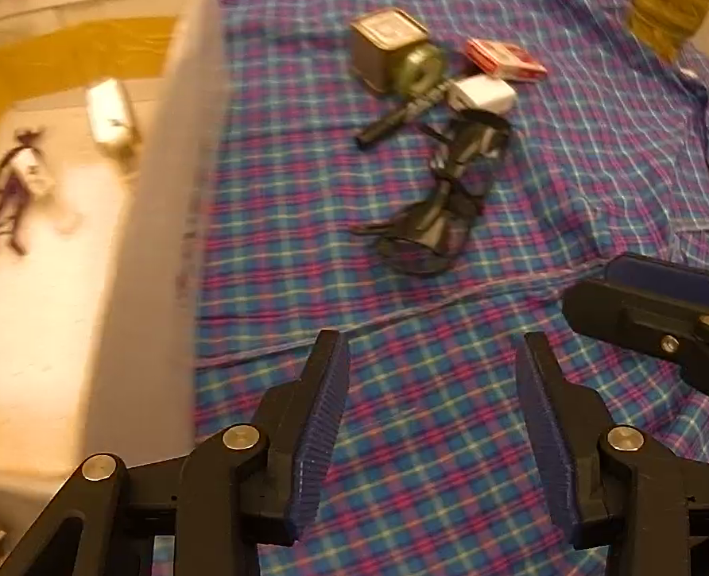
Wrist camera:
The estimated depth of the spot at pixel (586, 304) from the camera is 13.7 centimeters.
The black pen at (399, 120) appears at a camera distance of 33.4 centimeters.
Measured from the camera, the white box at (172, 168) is 21.1 centimeters away.
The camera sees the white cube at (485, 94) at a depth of 33.4 centimeters.
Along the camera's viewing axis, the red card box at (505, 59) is 33.9 centimeters out.
